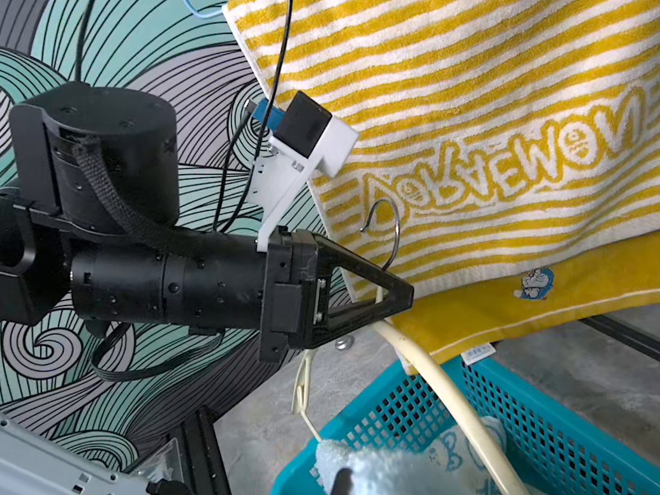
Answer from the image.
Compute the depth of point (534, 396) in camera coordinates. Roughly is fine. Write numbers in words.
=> three hundred ninety-one millimetres
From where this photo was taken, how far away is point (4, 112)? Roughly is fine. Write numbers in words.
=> five hundred seventy-one millimetres
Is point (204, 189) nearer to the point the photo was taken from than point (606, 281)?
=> no
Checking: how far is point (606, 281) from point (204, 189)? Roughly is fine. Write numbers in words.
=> five hundred sixty-four millimetres
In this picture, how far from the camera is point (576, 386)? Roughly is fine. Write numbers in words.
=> four hundred eighty-eight millimetres
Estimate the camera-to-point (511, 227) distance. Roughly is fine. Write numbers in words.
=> four hundred one millimetres
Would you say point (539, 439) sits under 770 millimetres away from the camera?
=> yes
